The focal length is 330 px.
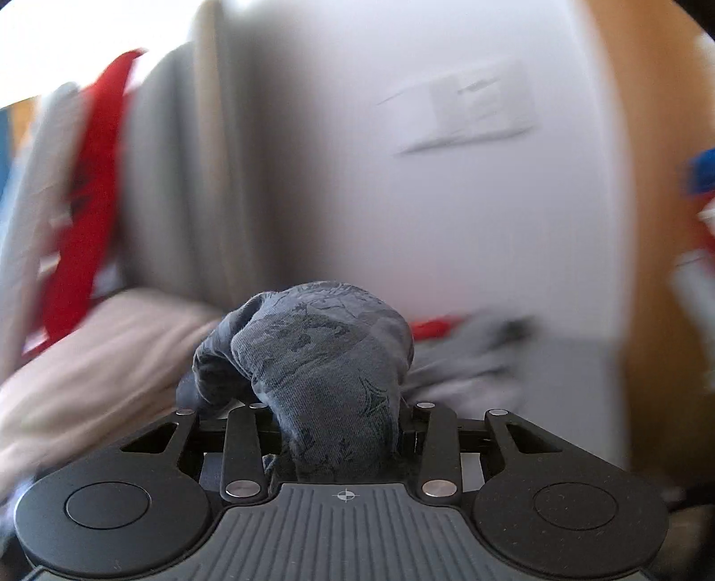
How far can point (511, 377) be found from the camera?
1.067 ft

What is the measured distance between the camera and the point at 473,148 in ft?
1.072

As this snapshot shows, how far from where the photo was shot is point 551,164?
286 millimetres

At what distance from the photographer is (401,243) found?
17.05 inches

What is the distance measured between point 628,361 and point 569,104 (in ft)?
0.999

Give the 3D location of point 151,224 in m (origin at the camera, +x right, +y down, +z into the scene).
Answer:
(-0.319, -0.158, 0.465)

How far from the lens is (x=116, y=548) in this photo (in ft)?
0.118

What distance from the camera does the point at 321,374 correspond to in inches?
3.65

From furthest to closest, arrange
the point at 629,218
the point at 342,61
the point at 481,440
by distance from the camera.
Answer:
the point at 342,61
the point at 629,218
the point at 481,440

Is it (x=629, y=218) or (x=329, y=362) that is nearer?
(x=329, y=362)

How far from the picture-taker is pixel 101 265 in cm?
46.8

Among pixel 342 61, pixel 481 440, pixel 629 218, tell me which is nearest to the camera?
pixel 481 440

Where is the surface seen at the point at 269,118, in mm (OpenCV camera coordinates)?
(-127, -323, 456)

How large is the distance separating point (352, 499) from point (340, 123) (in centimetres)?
45.6

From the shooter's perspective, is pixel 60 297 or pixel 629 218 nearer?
pixel 629 218

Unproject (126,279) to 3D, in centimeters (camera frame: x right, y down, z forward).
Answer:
(-40.3, -7.6, 51.5)

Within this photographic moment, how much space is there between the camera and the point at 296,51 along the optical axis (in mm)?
376

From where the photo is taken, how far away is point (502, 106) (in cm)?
28.4

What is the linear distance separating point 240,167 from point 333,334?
1.486 feet

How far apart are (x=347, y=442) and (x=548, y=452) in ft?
0.174

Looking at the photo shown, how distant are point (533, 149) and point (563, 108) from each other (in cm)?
6.2

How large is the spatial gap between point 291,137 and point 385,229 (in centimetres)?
20.6

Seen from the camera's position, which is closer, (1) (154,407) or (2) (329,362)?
(2) (329,362)
